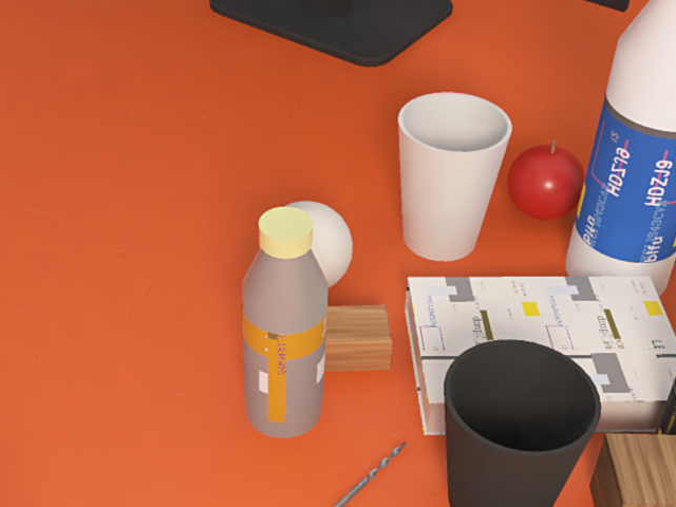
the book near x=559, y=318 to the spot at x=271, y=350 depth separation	10.1cm.
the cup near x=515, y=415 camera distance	62.5cm.
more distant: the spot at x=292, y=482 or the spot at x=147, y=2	The spot at x=147, y=2.
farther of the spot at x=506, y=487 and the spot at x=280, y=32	The spot at x=280, y=32.
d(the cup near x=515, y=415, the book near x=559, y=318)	10.8cm.
